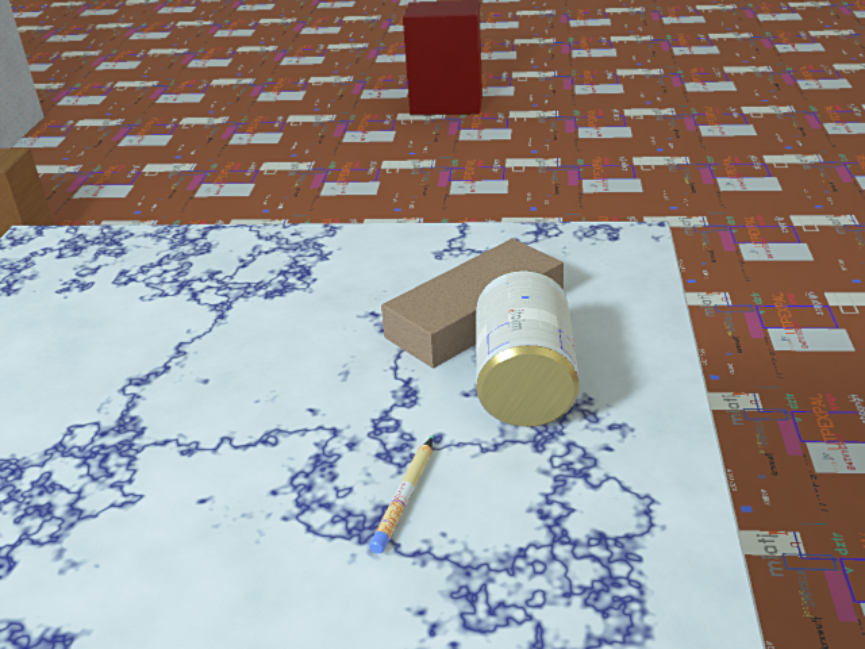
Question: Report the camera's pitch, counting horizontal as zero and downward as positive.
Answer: 34 deg

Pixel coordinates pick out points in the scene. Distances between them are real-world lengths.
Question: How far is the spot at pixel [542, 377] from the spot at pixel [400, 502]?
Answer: 13.4 cm

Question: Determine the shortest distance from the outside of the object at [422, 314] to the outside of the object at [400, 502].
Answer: 8.7 cm

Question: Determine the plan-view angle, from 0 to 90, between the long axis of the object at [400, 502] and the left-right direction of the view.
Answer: 71 deg

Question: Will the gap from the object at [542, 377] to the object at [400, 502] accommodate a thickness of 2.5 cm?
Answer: Yes

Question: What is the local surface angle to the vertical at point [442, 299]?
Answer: 90 deg

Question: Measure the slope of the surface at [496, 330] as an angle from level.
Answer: 36 deg

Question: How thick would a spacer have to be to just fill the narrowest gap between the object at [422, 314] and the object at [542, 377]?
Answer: 0.4 cm

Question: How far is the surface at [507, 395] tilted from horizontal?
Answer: 90 deg

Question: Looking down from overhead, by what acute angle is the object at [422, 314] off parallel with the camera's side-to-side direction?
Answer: 41 deg

